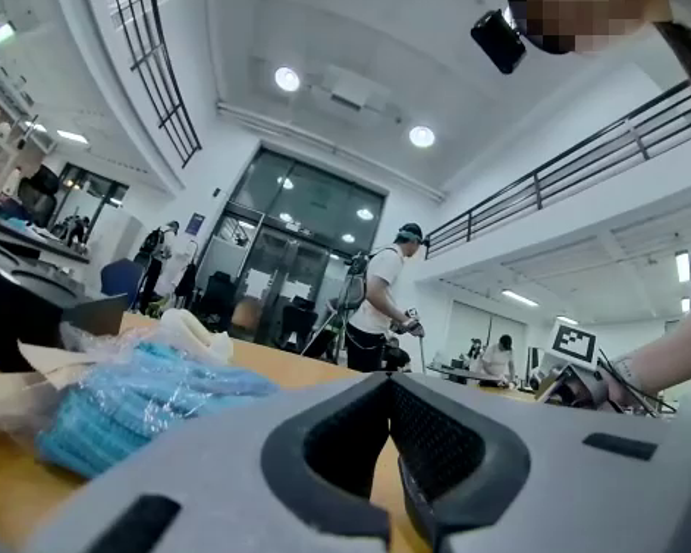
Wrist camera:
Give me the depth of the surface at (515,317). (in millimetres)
5048 mm
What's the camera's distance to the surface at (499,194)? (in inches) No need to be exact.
124 in
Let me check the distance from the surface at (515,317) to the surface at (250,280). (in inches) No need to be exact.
268 in
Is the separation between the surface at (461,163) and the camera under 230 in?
yep
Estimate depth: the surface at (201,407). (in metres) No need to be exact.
0.17 m
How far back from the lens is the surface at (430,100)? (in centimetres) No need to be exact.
334 cm
